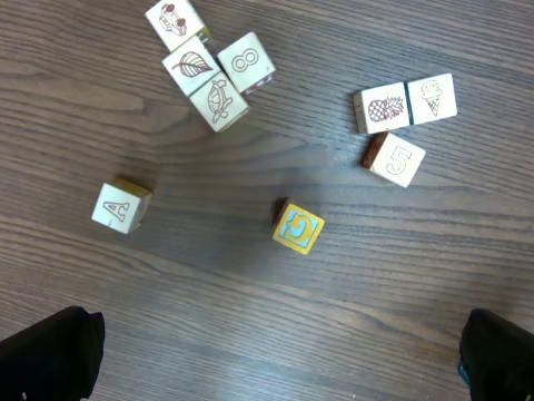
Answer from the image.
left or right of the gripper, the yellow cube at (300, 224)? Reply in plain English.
It's right for the yellow cube at (300, 224).
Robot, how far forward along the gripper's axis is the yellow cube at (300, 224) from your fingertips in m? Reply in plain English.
0.160 metres from the fingertips.
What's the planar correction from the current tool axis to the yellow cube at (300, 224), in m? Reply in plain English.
It's 0.024 metres right and 0.059 metres down in the gripper's frame.
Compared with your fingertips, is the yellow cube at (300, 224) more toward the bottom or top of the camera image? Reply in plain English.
The yellow cube at (300, 224) is closer to the top edge than the fingertips.
